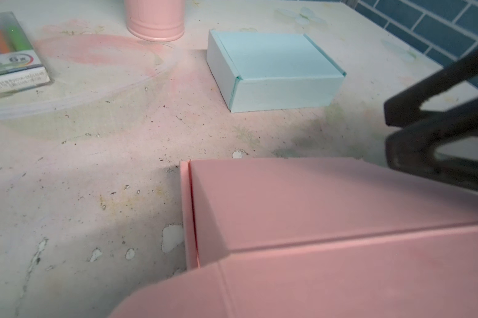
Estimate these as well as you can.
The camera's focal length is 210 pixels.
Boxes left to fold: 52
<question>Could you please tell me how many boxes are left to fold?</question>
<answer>There are 52 boxes left to fold.</answer>
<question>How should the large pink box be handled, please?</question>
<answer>Grip it gently to avoid denting it</answer>
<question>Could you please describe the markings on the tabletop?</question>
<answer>Worn, chipped and stained patches</answer>
<question>Side offset from my fingertips to the finished blue box located at (272, 70)? No need to be exact.</question>
<answer>8 cm to the right</answer>
<question>Looking down the gripper's axis, how far ahead of the tips is the finished blue box located at (272, 70)? No need to be exact.</question>
<answer>20 cm</answer>
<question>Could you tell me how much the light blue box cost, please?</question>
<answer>I'm afraid I can't tell the price of the light blue box from the photo.</answer>
<question>Is it an upward or downward move in the gripper's image to point at the finished blue box located at (272, 70)?</question>
<answer>Up</answer>
